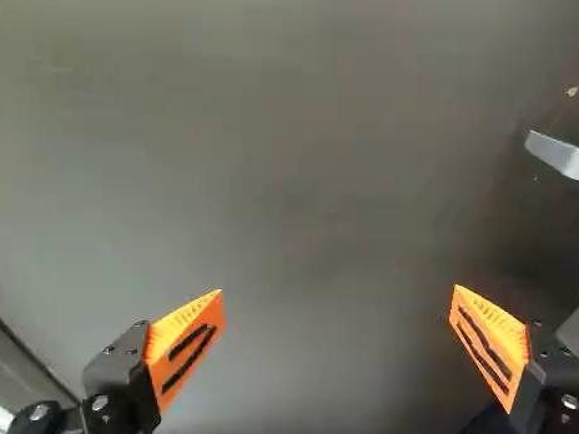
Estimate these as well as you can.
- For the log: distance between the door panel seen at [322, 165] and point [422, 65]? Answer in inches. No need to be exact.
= 5
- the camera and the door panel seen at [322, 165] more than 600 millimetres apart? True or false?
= False
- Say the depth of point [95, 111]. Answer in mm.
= 292
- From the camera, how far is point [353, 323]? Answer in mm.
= 420
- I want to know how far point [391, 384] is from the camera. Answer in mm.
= 511
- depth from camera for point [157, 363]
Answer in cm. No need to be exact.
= 13
